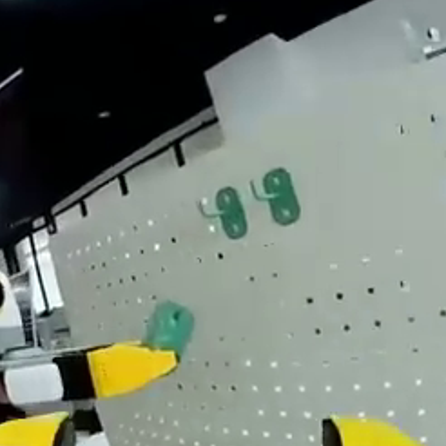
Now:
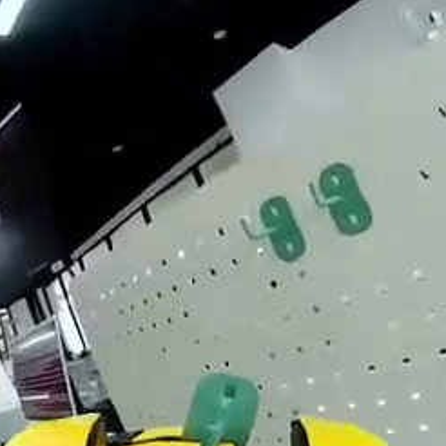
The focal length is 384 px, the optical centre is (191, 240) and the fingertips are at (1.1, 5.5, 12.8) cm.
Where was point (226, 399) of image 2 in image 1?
[173, 320]
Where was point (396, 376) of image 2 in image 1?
[309, 343]
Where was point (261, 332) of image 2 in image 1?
[208, 293]
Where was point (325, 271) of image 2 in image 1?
[261, 249]
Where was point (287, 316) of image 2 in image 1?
[229, 282]
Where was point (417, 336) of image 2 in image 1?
[329, 311]
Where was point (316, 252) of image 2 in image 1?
[255, 234]
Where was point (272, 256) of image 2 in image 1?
[221, 233]
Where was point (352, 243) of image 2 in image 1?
[284, 231]
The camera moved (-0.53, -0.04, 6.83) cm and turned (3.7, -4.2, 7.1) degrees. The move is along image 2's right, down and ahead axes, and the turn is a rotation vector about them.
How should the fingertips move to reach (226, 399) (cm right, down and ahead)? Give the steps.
In image 1: (173, 320)
Lens distortion: too large to triangulate
Depth: about 12.8 cm
Right of the camera: about 1.2 cm
Down from the camera: about 5.7 cm
Offset = (right, down, depth) - fingertips = (1.2, 5.7, 12.8) - (1.1, 5.5, 12.8) = (0.1, 0.2, 0.0) cm
Between the fingers? yes
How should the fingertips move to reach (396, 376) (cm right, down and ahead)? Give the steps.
In image 1: (309, 343)
Lens distortion: too large to triangulate
Depth: about 21.3 cm
Right of the camera: about 13.3 cm
Down from the camera: about 8.8 cm
Offset = (right, down, depth) - fingertips = (13.3, 8.8, 21.3) - (1.1, 5.5, 12.8) = (12.2, 3.3, 8.5) cm
Between the fingers? no
